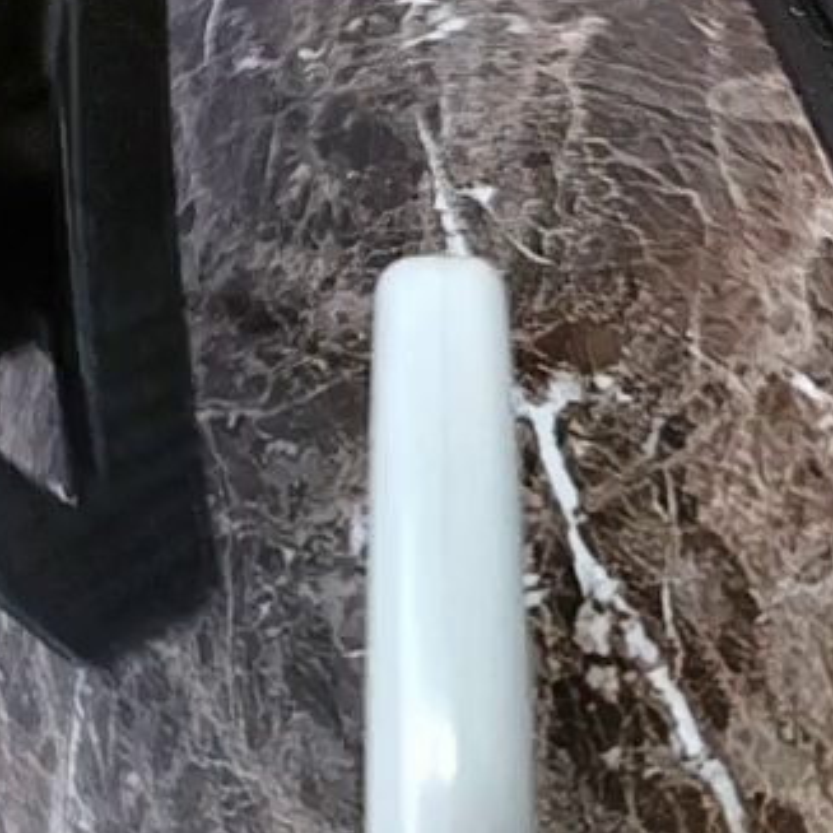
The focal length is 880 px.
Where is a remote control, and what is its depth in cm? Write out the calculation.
Location: (452, 648)
Edges: (365, 676), (533, 676)
Size in pixels = 533 - 365 = 168 px
Physical size ≈ 1.7 cm
Distance = focal length × physical size / size in pixels = 880 × 1.7 / 168 = 8.9 cm
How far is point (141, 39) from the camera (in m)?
0.07
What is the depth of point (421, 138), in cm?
28.6
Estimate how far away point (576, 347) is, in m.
0.24
